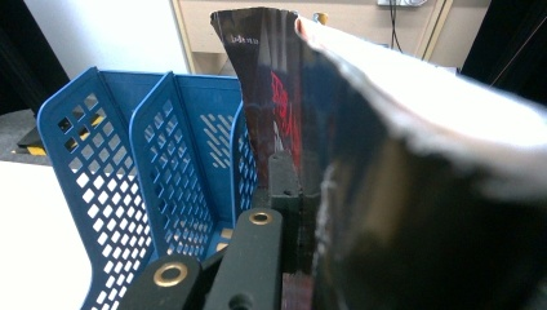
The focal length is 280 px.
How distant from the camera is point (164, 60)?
1501mm

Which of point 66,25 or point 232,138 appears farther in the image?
point 66,25

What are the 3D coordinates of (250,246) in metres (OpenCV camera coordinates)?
(-0.005, 0.021, 0.064)

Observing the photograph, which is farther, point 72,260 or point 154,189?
point 72,260

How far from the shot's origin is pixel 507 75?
0.931m

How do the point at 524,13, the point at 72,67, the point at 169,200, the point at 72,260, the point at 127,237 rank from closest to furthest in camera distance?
the point at 169,200 → the point at 127,237 → the point at 72,260 → the point at 524,13 → the point at 72,67

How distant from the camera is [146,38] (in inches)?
55.73

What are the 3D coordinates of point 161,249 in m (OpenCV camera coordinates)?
(-0.113, 0.097, 0.284)

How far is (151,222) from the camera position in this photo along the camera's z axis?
0.850ft

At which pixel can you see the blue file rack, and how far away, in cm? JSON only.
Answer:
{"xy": [155, 160], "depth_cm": 25.6}

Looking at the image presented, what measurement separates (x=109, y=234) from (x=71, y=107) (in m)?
0.150

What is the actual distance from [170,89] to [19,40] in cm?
147.8

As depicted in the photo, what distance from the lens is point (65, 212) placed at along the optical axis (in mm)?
480

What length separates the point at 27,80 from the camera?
1328 mm

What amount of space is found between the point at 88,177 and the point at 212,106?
146 millimetres

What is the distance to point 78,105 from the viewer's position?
10.29 inches

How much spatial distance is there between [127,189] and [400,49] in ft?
4.341

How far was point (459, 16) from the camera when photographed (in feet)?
3.799

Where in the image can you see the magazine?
(361, 169)
